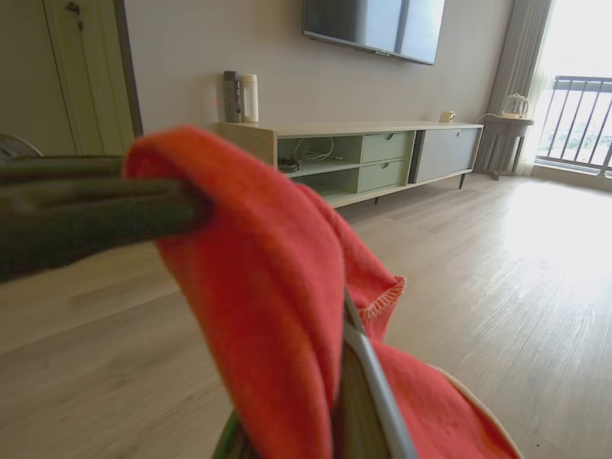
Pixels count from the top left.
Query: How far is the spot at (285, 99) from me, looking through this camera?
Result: Roughly 1.67 m.
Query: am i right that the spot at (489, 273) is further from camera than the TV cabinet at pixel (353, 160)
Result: Nope.
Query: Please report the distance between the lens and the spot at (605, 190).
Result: Roughly 2.84 m.
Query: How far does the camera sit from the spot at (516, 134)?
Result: Roughly 2.90 m.
